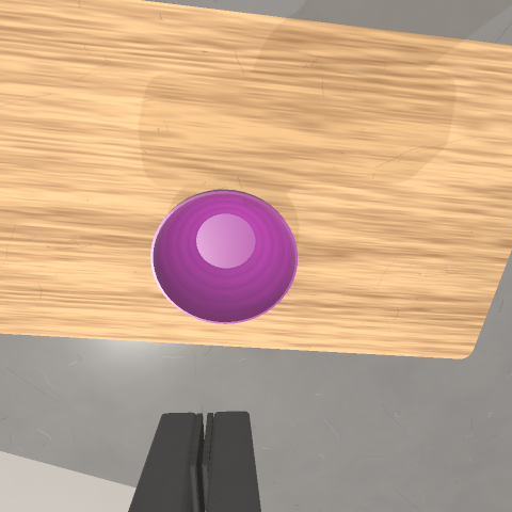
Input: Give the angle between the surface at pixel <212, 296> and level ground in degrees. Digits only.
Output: 51
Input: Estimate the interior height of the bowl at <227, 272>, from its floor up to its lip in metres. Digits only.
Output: 0.030
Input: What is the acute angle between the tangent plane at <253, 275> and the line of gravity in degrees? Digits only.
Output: 49
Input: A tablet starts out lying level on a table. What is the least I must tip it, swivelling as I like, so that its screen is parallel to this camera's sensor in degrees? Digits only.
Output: 25
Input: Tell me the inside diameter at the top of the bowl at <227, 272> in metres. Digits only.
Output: 0.080
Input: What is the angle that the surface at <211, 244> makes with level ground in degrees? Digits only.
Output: 0
